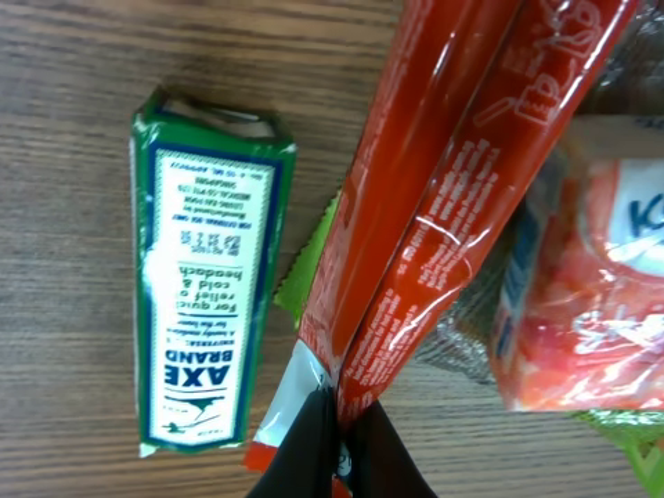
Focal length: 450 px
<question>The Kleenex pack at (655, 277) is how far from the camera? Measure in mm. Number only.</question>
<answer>88</answer>
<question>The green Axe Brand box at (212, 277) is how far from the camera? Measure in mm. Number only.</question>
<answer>103</answer>
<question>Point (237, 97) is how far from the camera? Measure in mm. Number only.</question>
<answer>113</answer>
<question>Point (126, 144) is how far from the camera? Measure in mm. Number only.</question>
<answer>114</answer>
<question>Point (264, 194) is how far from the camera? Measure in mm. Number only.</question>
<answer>96</answer>
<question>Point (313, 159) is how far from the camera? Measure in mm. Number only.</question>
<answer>124</answer>
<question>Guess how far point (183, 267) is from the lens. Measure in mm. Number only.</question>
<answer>100</answer>
